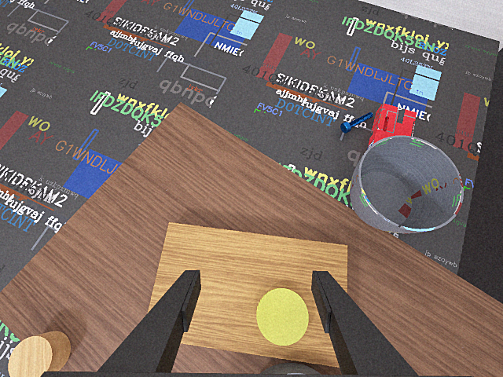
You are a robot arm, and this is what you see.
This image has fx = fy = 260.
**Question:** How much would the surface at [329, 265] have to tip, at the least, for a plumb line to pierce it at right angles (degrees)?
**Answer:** about 0 deg

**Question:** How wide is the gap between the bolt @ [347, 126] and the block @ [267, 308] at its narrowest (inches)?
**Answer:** about 6.2 inches

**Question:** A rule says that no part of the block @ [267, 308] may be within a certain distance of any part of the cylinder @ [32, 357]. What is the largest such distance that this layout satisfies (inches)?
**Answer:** about 3.4 inches

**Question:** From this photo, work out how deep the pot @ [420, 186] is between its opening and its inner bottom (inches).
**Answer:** about 2.6 inches

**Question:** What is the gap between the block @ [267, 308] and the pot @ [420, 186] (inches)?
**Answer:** about 1.4 inches

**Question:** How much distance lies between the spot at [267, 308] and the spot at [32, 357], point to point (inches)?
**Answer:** about 9.4 inches

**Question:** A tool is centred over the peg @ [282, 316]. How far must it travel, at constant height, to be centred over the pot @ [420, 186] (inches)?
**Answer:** about 7.5 inches

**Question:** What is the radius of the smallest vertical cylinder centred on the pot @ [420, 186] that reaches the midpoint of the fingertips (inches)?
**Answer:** about 7.5 inches

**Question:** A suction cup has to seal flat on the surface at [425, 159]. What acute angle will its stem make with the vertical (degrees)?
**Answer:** about 82 deg

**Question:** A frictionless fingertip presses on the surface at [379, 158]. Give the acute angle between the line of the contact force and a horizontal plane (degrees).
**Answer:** about 14 deg

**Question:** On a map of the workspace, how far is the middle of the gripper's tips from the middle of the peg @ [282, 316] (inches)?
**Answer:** about 1.8 inches

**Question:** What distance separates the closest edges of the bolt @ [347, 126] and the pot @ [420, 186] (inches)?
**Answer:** about 2.2 inches

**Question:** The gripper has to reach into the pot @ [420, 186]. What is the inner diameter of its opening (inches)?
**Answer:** about 4.1 inches

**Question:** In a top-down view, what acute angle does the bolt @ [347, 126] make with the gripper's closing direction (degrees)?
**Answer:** about 29 deg

